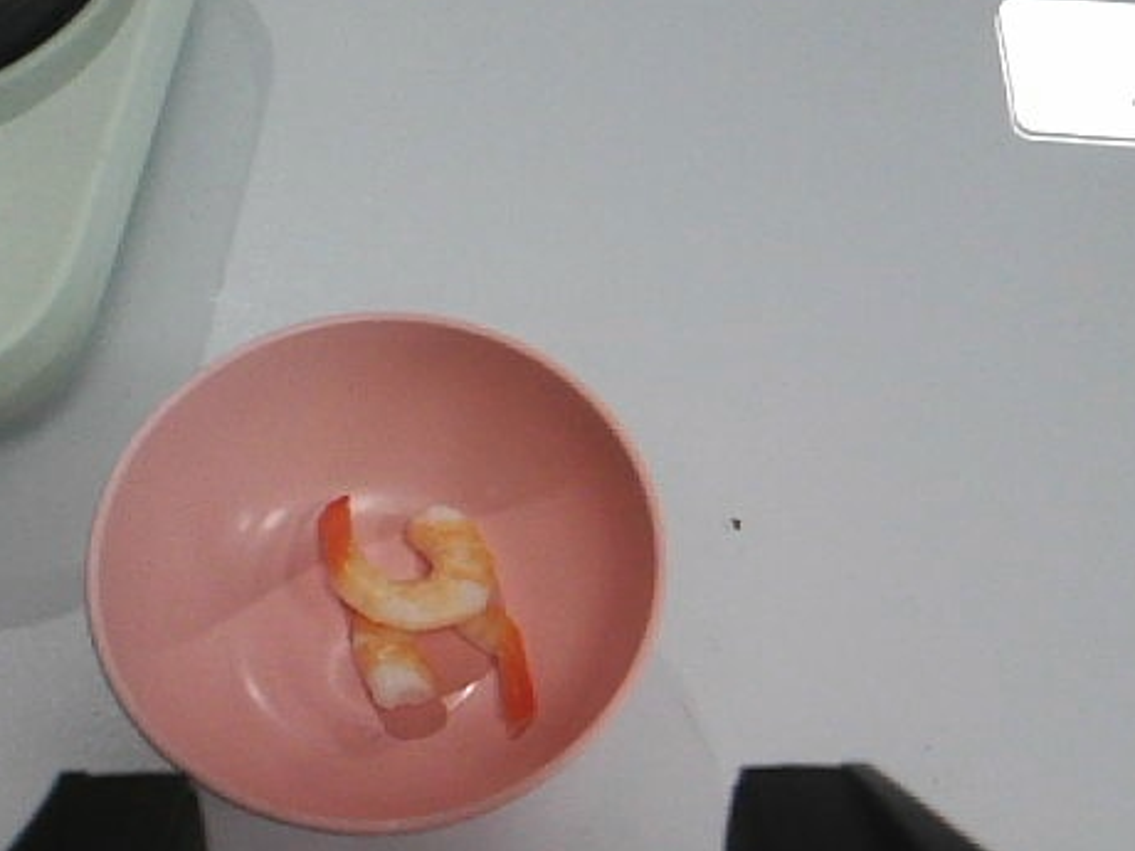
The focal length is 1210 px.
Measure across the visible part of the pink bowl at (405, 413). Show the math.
True size ~ 13.2 cm
Edge pixels: (87, 574), (660, 574)
Apparent size = 660 - 87 = 573 px
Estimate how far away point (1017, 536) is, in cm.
35.2
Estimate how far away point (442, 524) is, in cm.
33.5
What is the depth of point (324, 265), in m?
0.400
